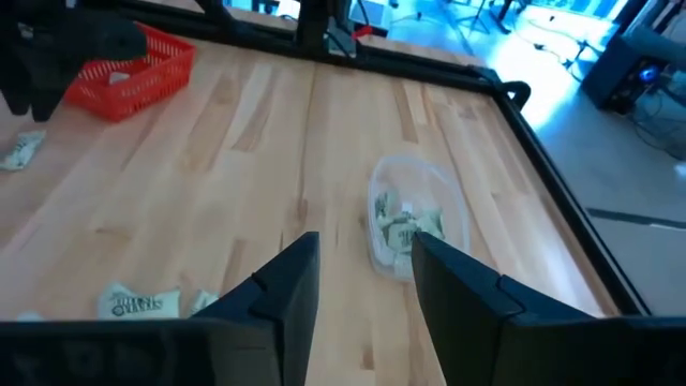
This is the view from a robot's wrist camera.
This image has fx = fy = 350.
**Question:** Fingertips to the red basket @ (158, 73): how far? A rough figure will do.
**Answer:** My estimate: 44 centimeters.

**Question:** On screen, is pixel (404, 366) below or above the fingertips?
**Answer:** Pixel (404, 366) appears below the fingertips in the picture.

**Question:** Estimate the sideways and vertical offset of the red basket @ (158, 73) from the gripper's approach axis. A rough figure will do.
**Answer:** The gripper should go 24 centimeters left and 4 centimeters up.

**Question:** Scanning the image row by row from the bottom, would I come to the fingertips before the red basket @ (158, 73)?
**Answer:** Yes.

